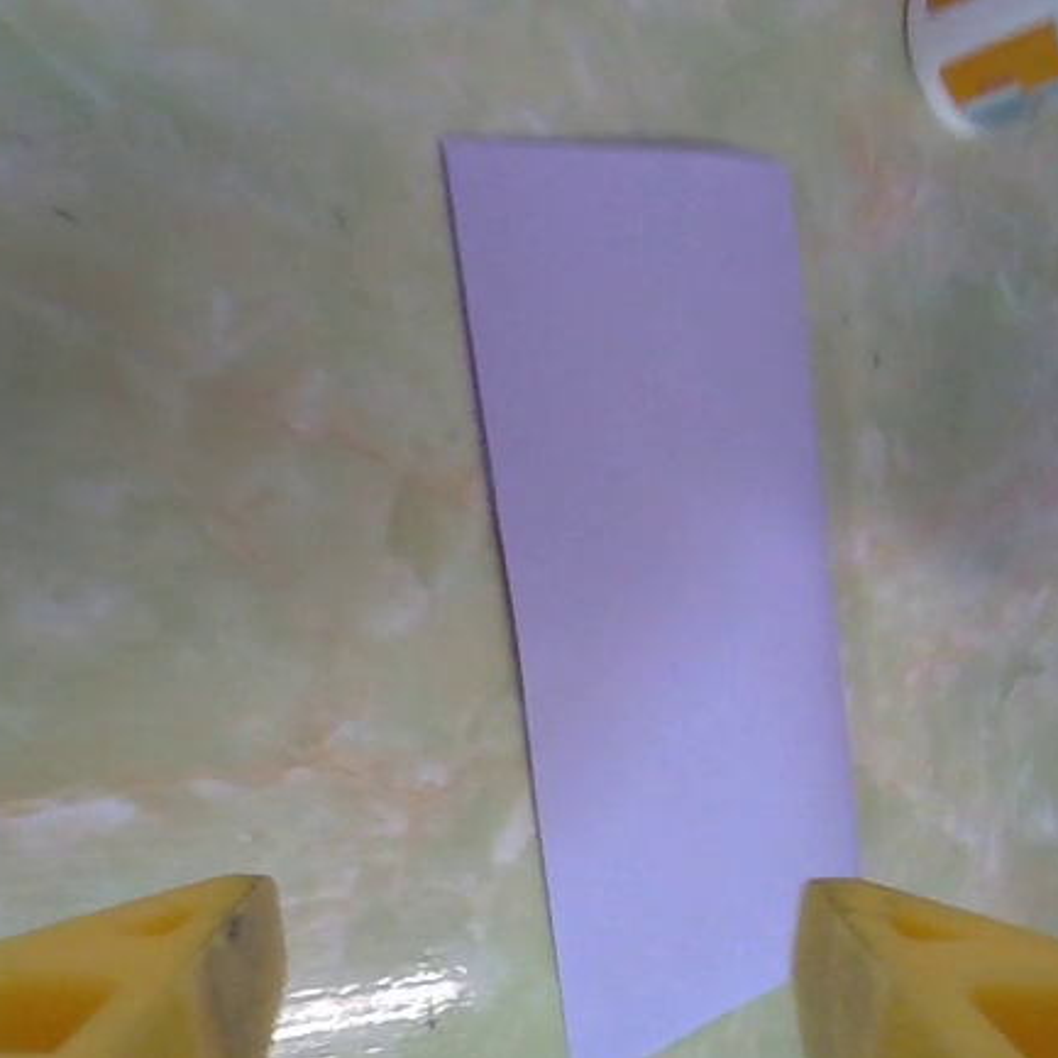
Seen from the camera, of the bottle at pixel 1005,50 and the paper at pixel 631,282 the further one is the bottle.
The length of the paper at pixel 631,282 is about 0.202 m.
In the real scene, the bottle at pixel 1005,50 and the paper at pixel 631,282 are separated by 0.132 m, point to point.
